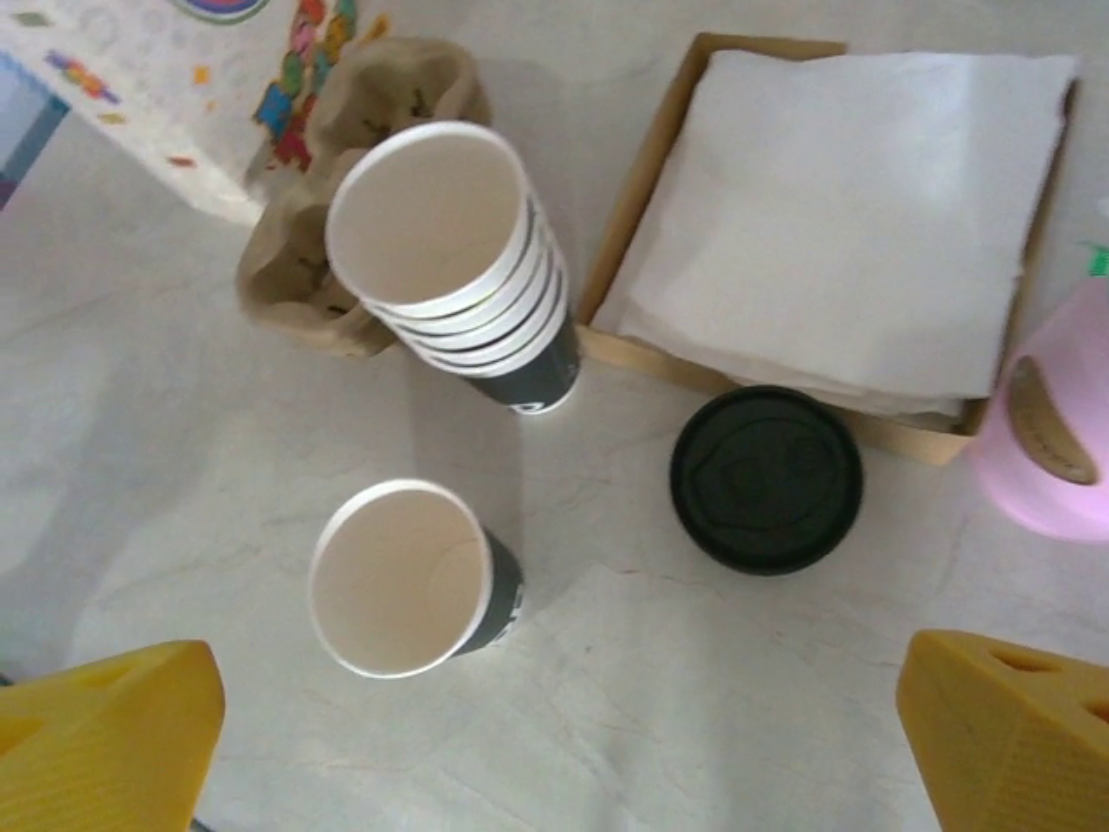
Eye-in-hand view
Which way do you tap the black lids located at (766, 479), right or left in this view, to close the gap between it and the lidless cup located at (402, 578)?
left

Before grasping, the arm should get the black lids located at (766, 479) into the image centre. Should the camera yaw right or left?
right

